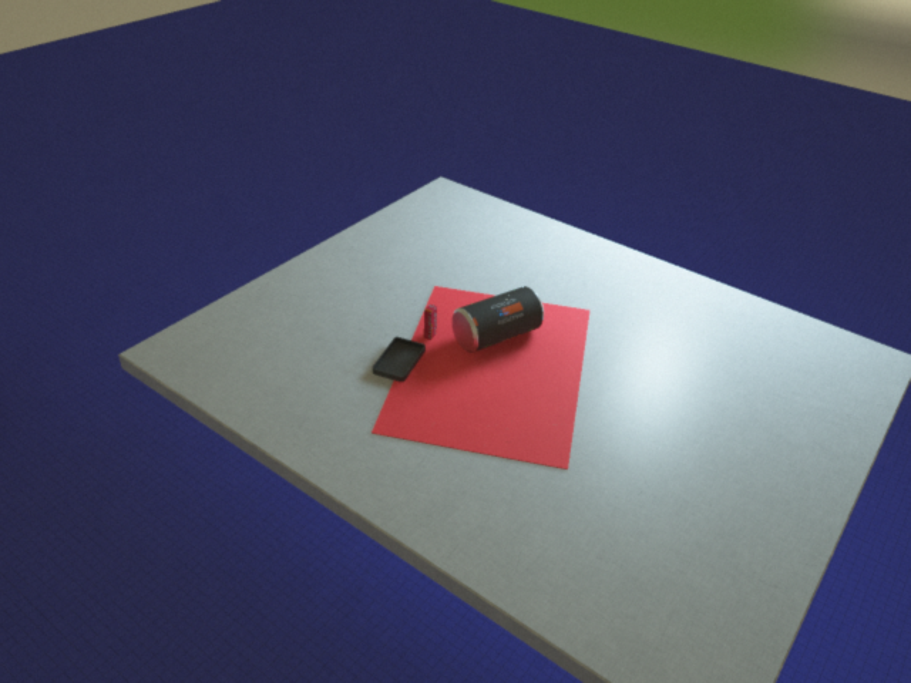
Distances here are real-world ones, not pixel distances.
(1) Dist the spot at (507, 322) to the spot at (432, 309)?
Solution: 108 mm.
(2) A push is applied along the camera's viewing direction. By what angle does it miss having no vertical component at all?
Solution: 38°.
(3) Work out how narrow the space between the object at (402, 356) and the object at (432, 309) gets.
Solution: 22 mm.
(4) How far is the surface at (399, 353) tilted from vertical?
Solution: 89°.
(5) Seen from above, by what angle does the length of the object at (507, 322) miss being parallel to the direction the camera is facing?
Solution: 56°.
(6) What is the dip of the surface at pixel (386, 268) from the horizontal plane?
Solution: 0°.
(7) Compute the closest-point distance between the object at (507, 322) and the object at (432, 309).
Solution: 23 mm.
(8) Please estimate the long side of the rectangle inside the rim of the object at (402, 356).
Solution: 75 mm.
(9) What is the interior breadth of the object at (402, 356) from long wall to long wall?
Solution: 45 mm.
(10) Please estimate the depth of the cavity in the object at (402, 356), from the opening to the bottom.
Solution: 8 mm.
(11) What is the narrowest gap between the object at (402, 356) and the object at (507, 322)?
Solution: 46 mm.
